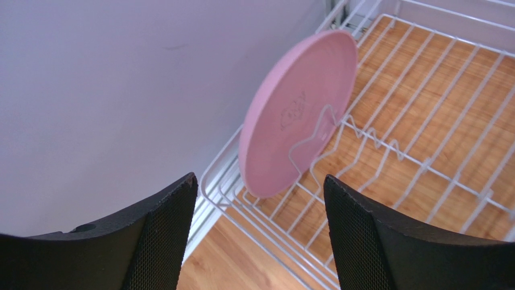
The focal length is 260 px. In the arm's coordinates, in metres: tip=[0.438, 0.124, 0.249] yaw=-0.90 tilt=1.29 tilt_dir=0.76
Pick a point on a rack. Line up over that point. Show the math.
Rack: pixel (419, 150)
Spot straight below the gripper: (306, 226)
Offset right in the picture ≈ 0.156 m
Offset up in the picture ≈ 0.095 m
Picture right, in the arm's axes = (cos(yaw), sin(yaw)) = (cos(-0.90), sin(-0.90)) = (0.622, -0.783)
Picture up, in the arm's axes = (-sin(yaw), cos(yaw)) = (0.783, 0.622)
Move = offset right * picture right + offset up * picture up = 0.156 * (0.622, -0.783) + 0.095 * (0.783, 0.622) = (0.171, -0.063) m
Goal = tip + move = (0.438, 0.124) + (0.171, -0.063) = (0.609, 0.061) m
Distance to move = sqrt(0.171^2 + (-0.063)^2) = 0.182 m
Lined up before the move (within 0.02 m)? 0.182 >= 0.02, so no
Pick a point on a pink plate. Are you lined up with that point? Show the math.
Pink plate: pixel (308, 81)
Spot straight below the gripper: (306, 226)
Offset right in the picture ≈ 0.024 m
Offset up in the picture ≈ 0.138 m
Picture right, in the arm's axes = (cos(yaw), sin(yaw)) = (cos(-0.90), sin(-0.90)) = (0.622, -0.783)
Picture up, in the arm's axes = (-sin(yaw), cos(yaw)) = (0.783, 0.622)
Move = offset right * picture right + offset up * picture up = 0.024 * (0.622, -0.783) + 0.138 * (0.783, 0.622) = (0.123, 0.067) m
Goal = tip + move = (0.438, 0.124) + (0.123, 0.067) = (0.561, 0.191) m
Distance to move = sqrt(0.123^2 + 0.067^2) = 0.140 m
Lined up (within 0.02 m)? 0.140 >= 0.02, so no
